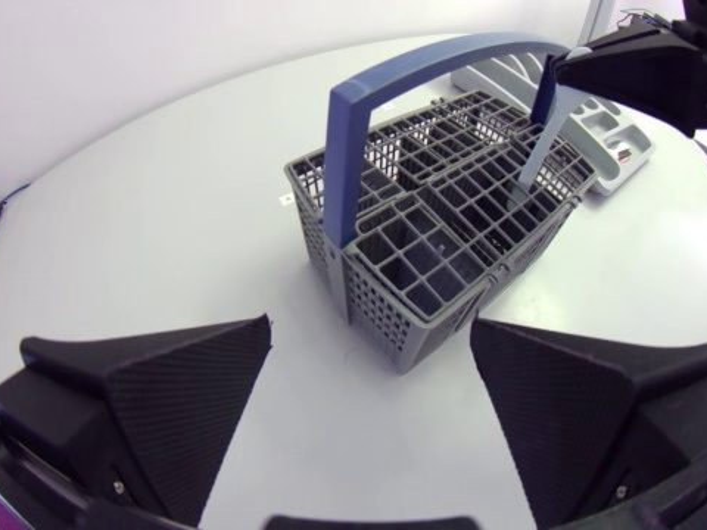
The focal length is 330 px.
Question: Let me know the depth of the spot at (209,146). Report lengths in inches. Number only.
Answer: 17

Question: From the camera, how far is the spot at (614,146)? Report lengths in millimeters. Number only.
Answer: 422

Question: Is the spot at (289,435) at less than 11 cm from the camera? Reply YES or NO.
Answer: NO.

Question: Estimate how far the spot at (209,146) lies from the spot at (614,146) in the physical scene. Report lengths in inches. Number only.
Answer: 26

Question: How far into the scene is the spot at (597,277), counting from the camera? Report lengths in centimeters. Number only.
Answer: 30

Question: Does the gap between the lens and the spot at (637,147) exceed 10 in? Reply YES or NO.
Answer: YES.

